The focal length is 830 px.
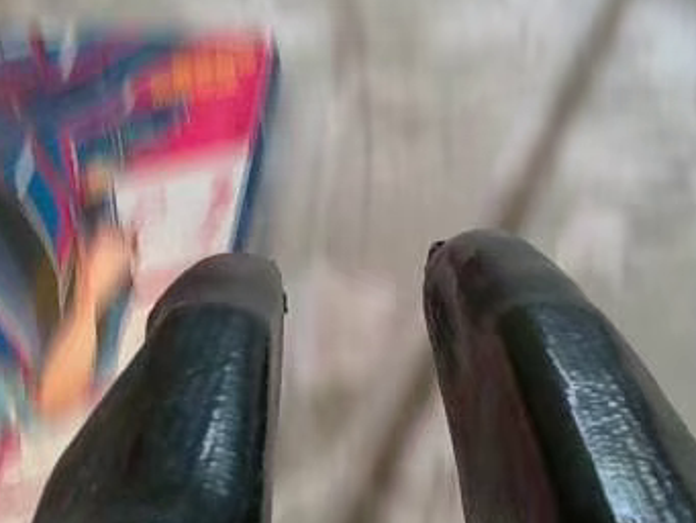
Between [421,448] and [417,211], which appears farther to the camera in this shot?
[417,211]

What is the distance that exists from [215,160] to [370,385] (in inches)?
3.61

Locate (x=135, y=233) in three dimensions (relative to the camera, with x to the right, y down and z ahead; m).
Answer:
(-0.066, -0.008, 0.254)

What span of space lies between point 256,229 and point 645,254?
126 mm

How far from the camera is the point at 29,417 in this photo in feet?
0.715

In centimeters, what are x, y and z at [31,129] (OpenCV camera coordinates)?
(-10.8, -4.4, 27.9)

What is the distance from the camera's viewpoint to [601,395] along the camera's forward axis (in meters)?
0.064

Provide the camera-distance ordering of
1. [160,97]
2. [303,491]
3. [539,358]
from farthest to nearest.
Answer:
[160,97]
[303,491]
[539,358]

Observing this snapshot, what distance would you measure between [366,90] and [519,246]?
22.2 centimetres

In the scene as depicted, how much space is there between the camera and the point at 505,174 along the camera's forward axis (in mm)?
283

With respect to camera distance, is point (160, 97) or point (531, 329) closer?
point (531, 329)

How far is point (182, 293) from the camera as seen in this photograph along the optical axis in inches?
3.31

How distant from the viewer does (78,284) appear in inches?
9.57

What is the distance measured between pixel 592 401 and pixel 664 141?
0.253 m

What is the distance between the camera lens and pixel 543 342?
6.9 cm

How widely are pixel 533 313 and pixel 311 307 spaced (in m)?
0.181

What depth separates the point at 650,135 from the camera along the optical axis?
0.295 meters

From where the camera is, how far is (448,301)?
0.097 metres

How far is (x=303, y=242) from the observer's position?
266 millimetres

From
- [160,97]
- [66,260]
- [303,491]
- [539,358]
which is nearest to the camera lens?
[539,358]

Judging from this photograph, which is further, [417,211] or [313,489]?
[417,211]

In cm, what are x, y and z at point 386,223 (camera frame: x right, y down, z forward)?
(1.2, -1.2, 27.1)

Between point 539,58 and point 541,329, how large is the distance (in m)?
0.265
